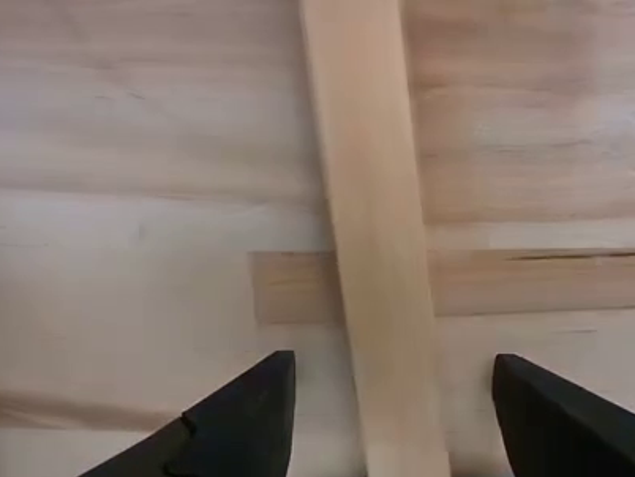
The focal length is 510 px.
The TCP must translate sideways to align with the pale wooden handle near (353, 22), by 0.9 centimetres left.
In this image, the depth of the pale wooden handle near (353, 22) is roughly 8.7 centimetres.
